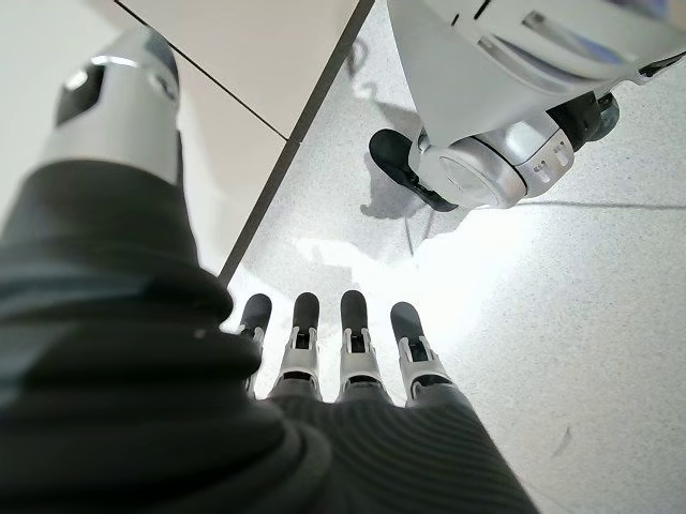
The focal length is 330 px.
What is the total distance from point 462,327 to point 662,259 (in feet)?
1.041

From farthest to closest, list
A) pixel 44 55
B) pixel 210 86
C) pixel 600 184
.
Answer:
pixel 600 184 → pixel 210 86 → pixel 44 55

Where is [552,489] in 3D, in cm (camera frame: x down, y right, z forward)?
(41.1, 37.8, 55.6)

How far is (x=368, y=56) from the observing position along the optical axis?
0.595 metres

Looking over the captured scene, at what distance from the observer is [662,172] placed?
0.519 m

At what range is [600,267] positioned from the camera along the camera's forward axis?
54.4cm

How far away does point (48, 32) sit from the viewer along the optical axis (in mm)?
233

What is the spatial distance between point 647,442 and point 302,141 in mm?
750

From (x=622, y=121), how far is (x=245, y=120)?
569mm

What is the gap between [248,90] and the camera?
0.429 m

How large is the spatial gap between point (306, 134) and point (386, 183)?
0.565ft

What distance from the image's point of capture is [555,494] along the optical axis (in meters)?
0.556

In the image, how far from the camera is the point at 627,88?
0.523 m

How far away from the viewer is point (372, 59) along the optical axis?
59.4 cm

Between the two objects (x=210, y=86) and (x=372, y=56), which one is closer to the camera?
(x=210, y=86)

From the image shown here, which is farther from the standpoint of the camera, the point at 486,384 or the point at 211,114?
the point at 486,384

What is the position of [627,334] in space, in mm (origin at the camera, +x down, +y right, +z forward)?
(153, 486, 541)

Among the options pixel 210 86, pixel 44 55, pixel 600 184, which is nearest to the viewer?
pixel 44 55

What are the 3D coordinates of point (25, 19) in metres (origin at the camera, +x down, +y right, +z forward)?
(-0.141, -0.191, 0.219)

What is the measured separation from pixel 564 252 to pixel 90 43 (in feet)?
2.168

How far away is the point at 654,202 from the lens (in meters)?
0.526

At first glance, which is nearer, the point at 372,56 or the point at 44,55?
the point at 44,55

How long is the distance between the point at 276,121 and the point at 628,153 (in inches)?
21.36
